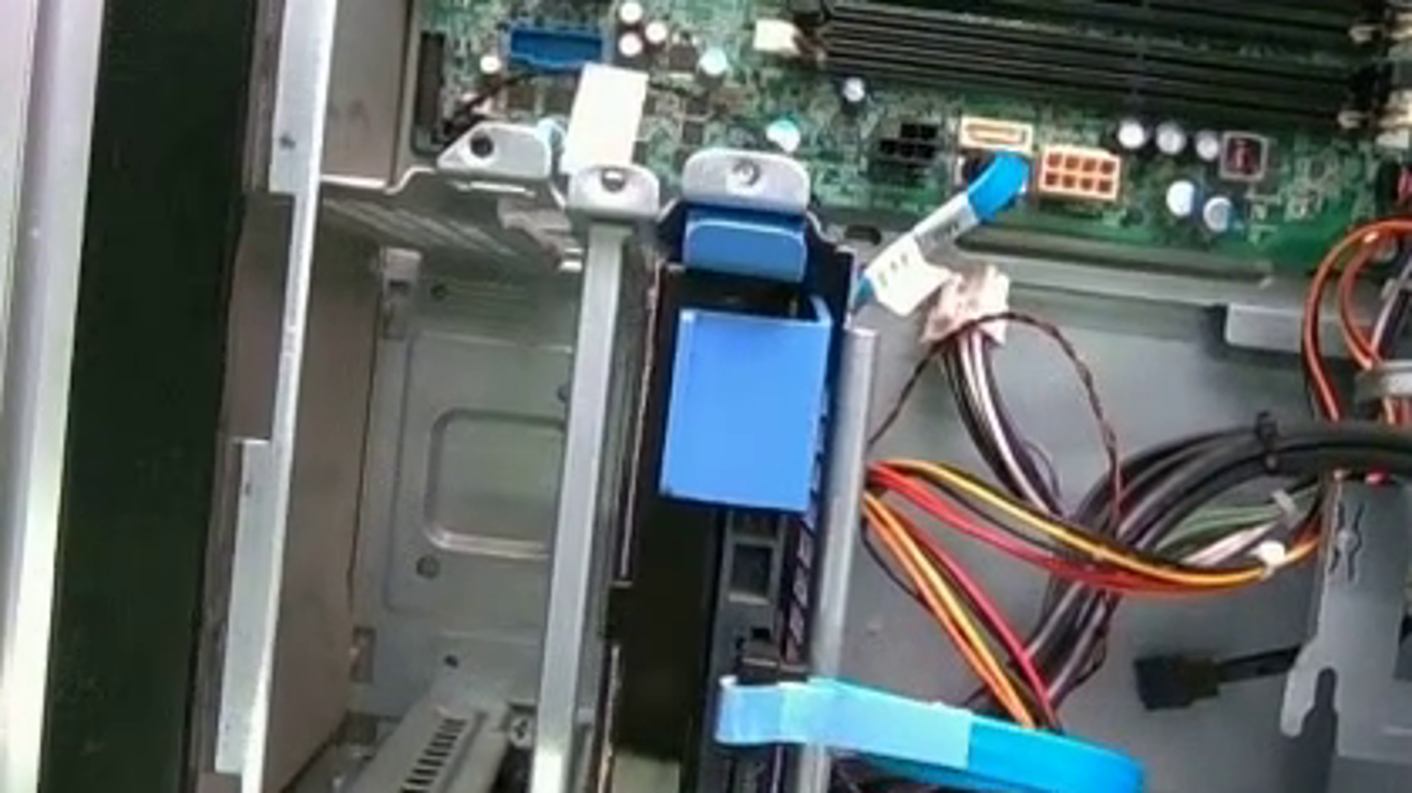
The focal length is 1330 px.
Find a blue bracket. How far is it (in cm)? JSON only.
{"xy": [943, 744], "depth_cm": 17.6}
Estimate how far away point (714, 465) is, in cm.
18.3
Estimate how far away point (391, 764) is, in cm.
28.1
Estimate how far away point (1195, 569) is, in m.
0.272
